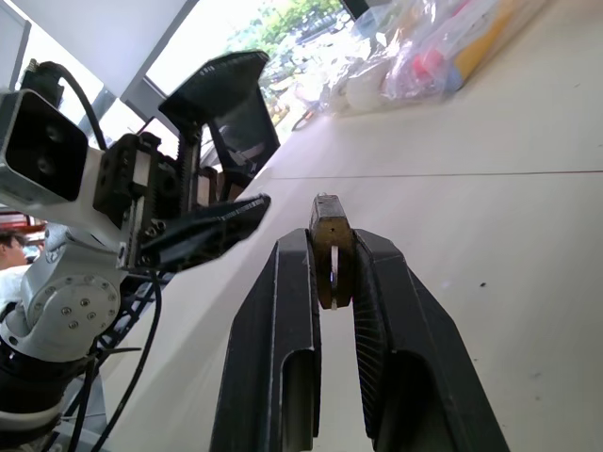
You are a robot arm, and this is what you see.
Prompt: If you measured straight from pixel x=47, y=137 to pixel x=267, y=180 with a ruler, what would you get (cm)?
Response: 45.2

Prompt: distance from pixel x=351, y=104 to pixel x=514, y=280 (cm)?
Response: 34.1

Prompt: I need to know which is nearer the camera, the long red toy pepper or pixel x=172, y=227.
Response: Long red toy pepper not visible.

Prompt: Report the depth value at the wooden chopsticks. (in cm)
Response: Not in view.

